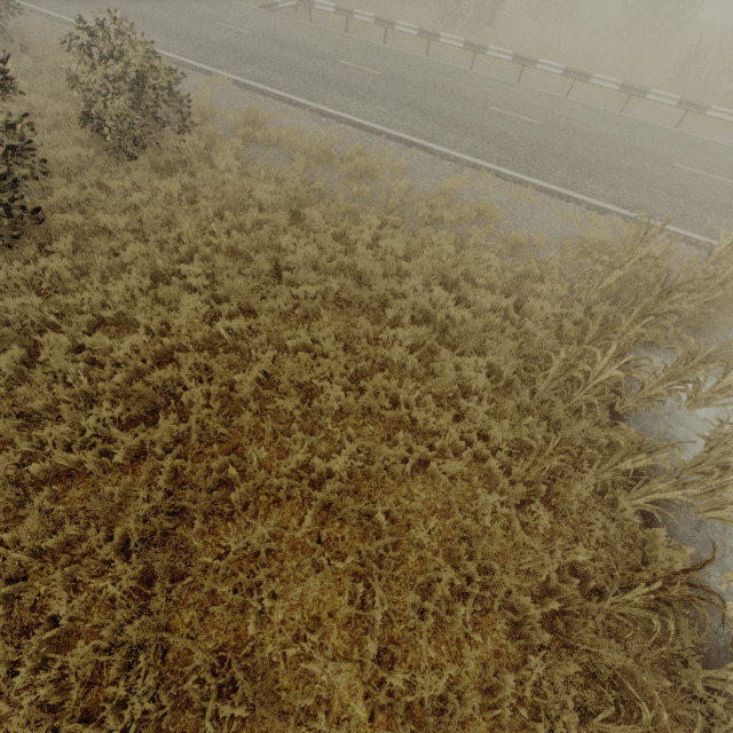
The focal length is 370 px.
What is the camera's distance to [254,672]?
3791mm

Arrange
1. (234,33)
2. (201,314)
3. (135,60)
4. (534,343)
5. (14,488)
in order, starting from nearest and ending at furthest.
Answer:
(14,488), (201,314), (534,343), (135,60), (234,33)

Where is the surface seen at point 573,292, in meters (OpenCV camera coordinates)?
(4.30, -1.54, 7.62)

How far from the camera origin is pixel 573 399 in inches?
231

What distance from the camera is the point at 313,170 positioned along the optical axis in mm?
9383

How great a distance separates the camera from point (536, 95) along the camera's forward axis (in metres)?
13.5

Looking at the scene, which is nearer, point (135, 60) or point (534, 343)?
point (534, 343)

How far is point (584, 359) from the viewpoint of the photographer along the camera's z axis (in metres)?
5.34

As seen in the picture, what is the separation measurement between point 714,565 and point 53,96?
58.9ft

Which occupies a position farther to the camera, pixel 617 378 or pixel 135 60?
pixel 135 60

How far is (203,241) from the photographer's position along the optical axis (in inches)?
286

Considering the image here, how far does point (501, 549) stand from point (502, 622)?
82 centimetres

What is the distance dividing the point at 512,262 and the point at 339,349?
468 cm

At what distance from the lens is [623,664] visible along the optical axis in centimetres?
379

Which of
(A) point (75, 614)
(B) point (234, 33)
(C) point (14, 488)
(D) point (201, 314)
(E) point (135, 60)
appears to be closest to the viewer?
(A) point (75, 614)

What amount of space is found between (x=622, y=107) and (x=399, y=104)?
31.2 ft

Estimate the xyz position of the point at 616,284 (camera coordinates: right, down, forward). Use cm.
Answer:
(506, -166, 741)

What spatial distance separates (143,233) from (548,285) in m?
8.15

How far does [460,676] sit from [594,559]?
2159 mm

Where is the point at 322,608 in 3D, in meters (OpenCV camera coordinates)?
(-0.50, 2.75, 4.16)

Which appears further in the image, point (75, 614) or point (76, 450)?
point (76, 450)

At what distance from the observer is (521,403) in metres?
5.95

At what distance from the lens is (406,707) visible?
3746mm
